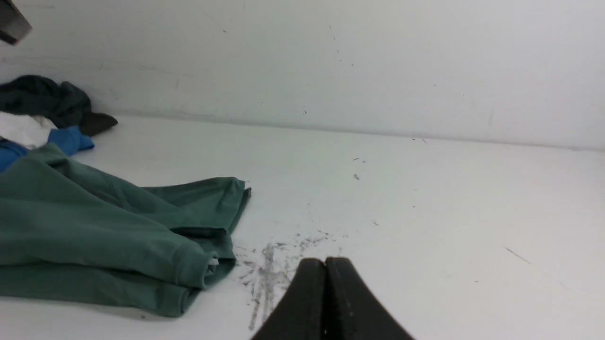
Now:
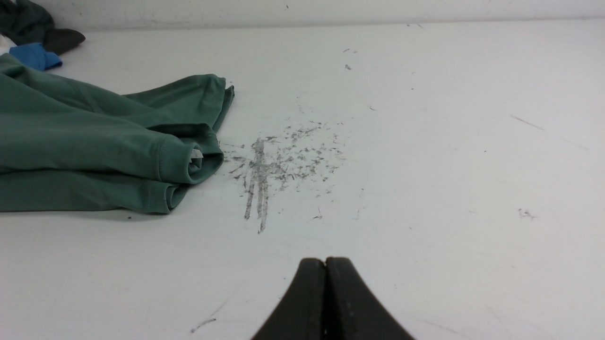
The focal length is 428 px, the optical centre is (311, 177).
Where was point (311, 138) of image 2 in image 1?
[318, 249]
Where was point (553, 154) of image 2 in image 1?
[539, 291]
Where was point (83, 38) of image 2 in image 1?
[115, 123]
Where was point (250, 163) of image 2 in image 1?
[259, 270]
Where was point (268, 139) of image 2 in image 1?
[278, 245]
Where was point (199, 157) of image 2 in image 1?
[215, 263]
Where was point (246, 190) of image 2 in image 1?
[254, 298]
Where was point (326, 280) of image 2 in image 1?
on the gripper
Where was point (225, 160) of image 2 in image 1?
[236, 264]
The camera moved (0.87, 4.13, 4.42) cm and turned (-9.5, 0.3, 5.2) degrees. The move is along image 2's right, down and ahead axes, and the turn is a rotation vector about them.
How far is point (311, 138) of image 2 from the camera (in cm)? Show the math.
In image 1: (318, 249)
Lens distortion: small
Corrected for the turn = (318, 249) rotated by (9.5, -0.3, -5.2) degrees = (319, 177)
Shift in y = 177 − 138 = 39 px
Pixels from centre = 177 − 177 = 0 px
Depth = (focal length × move down − pixels from centre × move ahead) ÷ shift = (428 × 4.13 − 0 × 4.42) ÷ 39 = (1767.64 − 0) ÷ 39 = 1767.64 ÷ 39 = 45.3 cm
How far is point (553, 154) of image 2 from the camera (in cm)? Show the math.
In image 1: (539, 291)
Lens distortion: small
Corrected for the turn = (539, 291) rotated by (9.5, -0.3, -5.2) degrees = (536, 197)
Shift in y = 197 − 154 = 43 px
Pixels from centre = 197 − 177 = 20 px
Depth = (focal length × move down − pixels from centre × move ahead) ÷ shift = (428 × 4.13 − 20 × 4.42) ÷ 43 = (1767.64 − 88.4) ÷ 43 = 1679.24 ÷ 43 = 39.1 cm
